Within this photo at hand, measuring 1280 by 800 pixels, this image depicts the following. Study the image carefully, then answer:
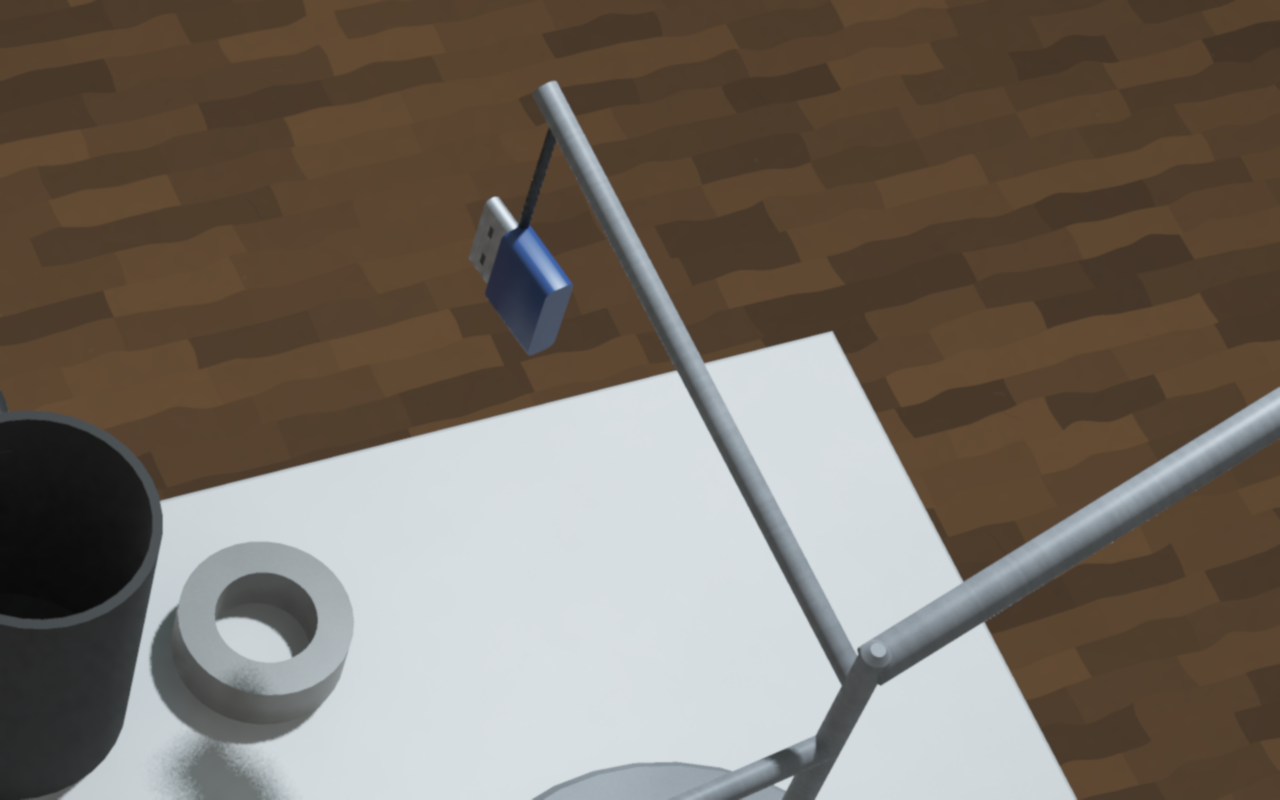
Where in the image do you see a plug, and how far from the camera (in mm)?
[520, 278], 1018 mm

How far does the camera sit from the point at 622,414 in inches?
48.69

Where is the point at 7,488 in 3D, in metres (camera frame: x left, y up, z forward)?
(0.187, -0.026, 1.094)

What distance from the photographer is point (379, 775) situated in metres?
1.14

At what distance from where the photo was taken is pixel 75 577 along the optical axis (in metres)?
1.13

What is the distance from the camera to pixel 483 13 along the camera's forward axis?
2.44 meters

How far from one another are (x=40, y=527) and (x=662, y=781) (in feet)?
0.68

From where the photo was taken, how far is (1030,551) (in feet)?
3.13

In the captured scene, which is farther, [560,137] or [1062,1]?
[1062,1]

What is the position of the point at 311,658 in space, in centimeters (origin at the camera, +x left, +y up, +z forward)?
(10.1, -7.9, 113.9)

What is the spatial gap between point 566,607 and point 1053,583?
1135mm

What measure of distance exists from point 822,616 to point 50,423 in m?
0.25

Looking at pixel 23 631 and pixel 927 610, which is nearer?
pixel 927 610

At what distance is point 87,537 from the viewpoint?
1.11 metres

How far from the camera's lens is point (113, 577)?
111.3 cm

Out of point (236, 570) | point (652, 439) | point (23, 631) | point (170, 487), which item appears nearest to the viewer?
point (23, 631)

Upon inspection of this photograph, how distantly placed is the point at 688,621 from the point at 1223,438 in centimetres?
27.8

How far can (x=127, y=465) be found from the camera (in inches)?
41.94
